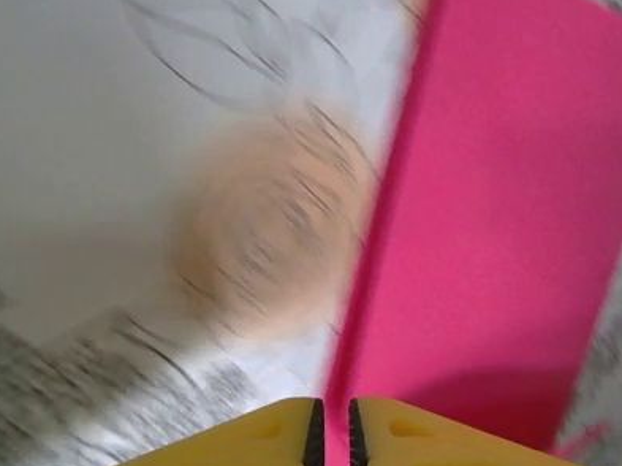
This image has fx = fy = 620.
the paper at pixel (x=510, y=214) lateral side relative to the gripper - right
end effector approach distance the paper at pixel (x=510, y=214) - 2 in
